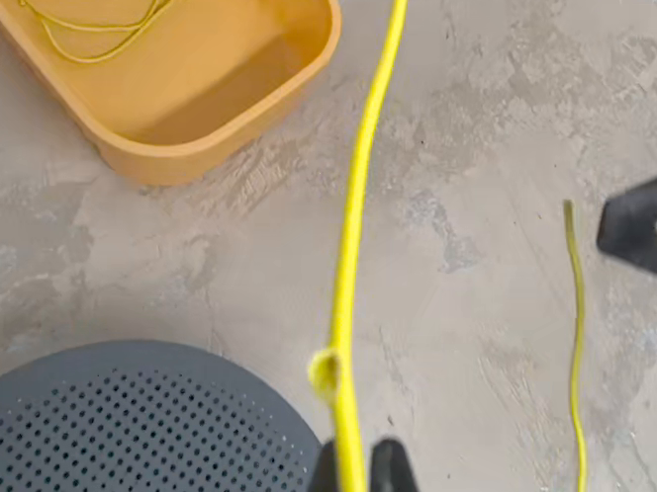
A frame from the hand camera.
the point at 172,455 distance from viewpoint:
29.7 centimetres
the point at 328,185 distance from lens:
42.2 centimetres
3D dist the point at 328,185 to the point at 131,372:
16.8 centimetres
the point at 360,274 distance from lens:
40.9 centimetres
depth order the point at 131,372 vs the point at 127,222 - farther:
The point at 127,222
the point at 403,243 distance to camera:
42.0 centimetres
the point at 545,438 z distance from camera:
40.2 centimetres
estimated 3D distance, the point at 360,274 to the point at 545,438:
13.7 centimetres
